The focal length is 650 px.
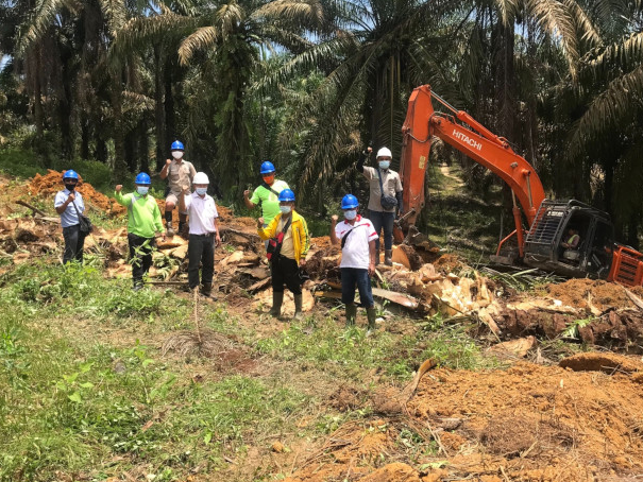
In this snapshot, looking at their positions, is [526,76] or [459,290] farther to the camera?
[526,76]

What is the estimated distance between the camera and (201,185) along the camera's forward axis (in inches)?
350

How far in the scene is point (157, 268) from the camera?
402 inches

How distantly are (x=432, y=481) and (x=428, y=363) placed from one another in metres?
2.57

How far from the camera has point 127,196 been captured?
29.6 ft

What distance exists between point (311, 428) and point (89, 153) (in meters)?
31.8

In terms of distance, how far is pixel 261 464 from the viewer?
15.2ft

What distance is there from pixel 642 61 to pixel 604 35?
1.30 m

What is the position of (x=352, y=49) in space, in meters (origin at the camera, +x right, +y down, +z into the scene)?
(0.86, -5.37, 18.20)

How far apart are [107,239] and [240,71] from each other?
9844 mm

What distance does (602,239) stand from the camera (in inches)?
475

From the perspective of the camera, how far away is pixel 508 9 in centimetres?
1338

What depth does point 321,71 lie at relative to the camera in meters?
19.5

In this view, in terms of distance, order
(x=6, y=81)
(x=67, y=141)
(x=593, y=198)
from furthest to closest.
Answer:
(x=6, y=81)
(x=67, y=141)
(x=593, y=198)

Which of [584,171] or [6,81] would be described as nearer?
[584,171]

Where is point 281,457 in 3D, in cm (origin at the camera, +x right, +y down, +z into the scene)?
(-30, 159, 475)

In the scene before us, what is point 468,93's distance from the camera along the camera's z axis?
1700cm

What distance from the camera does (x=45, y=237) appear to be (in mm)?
10744

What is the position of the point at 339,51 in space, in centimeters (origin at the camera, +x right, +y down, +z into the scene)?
(50, -525, 1799)

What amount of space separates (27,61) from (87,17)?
2565mm

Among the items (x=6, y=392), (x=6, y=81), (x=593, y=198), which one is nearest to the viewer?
(x=6, y=392)

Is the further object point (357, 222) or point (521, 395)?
point (357, 222)

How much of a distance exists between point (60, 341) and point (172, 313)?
1745mm
